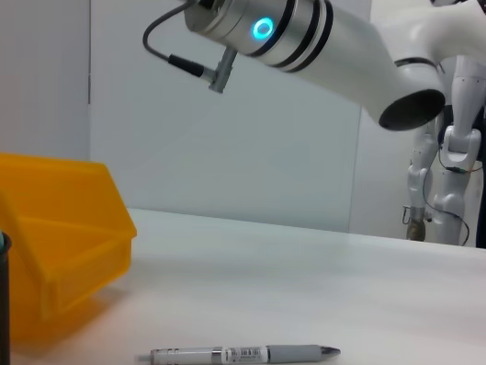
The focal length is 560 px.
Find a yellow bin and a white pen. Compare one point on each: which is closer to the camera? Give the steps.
Yellow bin: at (62, 212), depth ≈ 52.4 cm
White pen: at (264, 354), depth ≈ 40.1 cm
Comparison: 40.1 < 52.4
Answer: white pen
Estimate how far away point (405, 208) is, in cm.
225.6
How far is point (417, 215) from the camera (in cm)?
214.6
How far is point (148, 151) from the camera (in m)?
0.849
